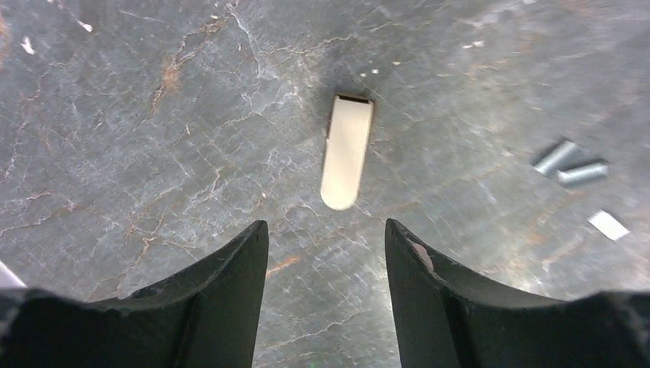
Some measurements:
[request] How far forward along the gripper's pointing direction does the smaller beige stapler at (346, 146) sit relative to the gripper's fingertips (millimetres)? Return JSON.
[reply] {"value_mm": 57}
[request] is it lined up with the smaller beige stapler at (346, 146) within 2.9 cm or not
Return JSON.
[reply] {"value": true}
